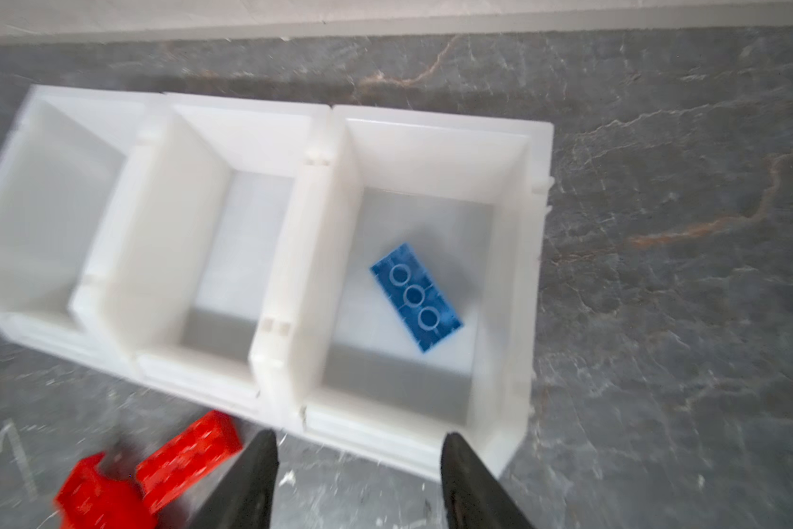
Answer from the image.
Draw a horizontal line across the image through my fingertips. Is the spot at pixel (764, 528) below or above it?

In the image, the spot at pixel (764, 528) is below the fingertips.

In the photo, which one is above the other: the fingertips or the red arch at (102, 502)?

In the photo, the fingertips are above the red arch at (102, 502).

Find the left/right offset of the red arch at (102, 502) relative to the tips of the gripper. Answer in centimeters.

Maybe 17.5 cm left.

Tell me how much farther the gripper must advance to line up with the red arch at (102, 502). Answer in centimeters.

It's 6.7 cm.

